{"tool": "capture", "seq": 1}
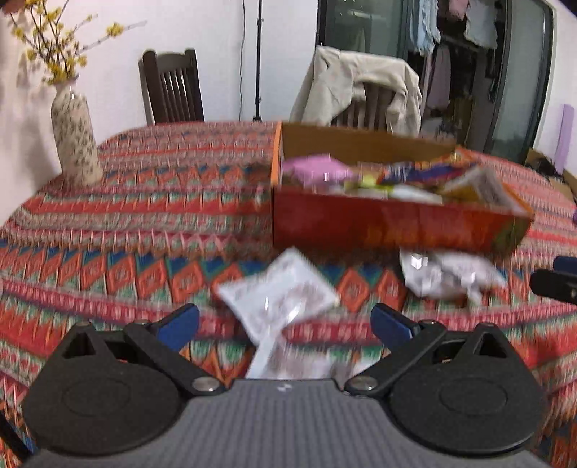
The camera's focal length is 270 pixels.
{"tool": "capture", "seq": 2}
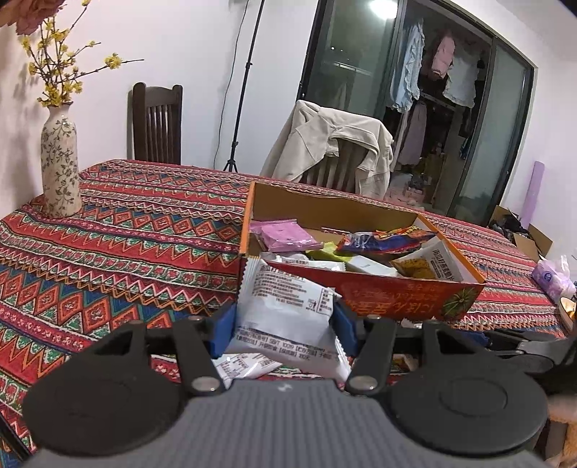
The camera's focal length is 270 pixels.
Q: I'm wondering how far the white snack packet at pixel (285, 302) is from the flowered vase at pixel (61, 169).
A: 42.7 centimeters
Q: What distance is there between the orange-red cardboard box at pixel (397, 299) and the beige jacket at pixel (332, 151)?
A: 103.5 centimeters
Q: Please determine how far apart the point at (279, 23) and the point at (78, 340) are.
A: 200.3 centimeters
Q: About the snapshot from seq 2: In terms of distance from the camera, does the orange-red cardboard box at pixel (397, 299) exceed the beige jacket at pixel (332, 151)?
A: No
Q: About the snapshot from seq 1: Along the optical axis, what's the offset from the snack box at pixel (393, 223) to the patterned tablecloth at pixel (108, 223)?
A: 4.9 centimeters
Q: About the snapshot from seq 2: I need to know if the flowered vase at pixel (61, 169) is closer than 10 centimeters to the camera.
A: No
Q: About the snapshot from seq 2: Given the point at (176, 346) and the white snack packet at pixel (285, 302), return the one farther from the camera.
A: The white snack packet at pixel (285, 302)
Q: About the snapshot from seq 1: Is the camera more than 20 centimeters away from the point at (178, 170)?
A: Yes
